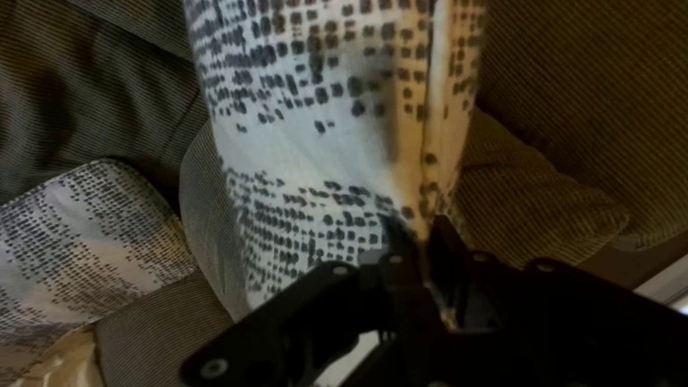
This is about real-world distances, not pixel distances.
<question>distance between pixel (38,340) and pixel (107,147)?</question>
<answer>15.5 inches.</answer>
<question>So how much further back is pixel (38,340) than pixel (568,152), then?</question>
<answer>11.0 inches.</answer>
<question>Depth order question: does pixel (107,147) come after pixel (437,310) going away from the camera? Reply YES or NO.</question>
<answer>YES.</answer>
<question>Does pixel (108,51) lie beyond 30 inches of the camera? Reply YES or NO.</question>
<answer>NO.</answer>
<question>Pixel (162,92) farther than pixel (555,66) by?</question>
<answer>6.0 inches.</answer>
